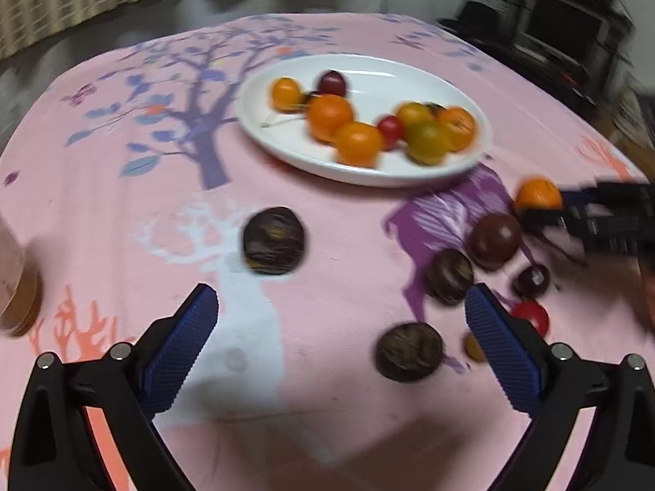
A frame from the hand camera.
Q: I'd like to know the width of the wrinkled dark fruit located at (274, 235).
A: 0.039m.
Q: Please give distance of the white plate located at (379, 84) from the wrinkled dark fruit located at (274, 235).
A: 0.271m.
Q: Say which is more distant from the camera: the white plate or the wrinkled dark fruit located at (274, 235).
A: The white plate.
